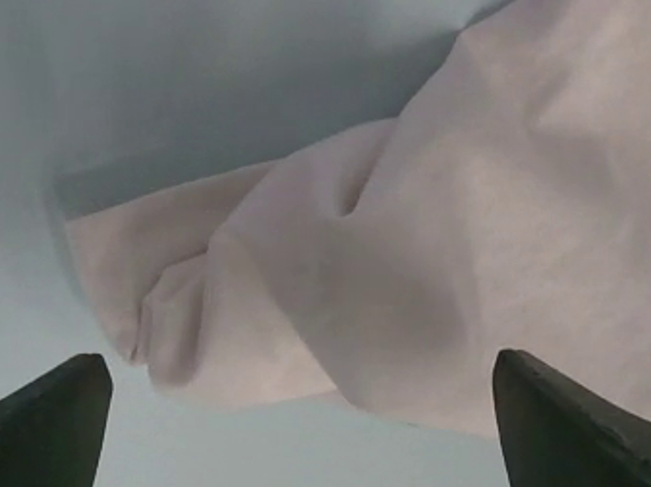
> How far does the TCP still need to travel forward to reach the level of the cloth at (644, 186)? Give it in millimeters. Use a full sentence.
Measured along the approach axis, the fingertips are short of the cloth at (644, 186) by 69 mm.
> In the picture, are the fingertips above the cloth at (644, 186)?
No.
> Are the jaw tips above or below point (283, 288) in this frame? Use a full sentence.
In the frame, the jaw tips are below point (283, 288).
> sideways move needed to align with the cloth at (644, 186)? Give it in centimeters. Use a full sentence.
Lining my fingers up with the cloth at (644, 186) takes a sideways move of 9.5 cm to the right.
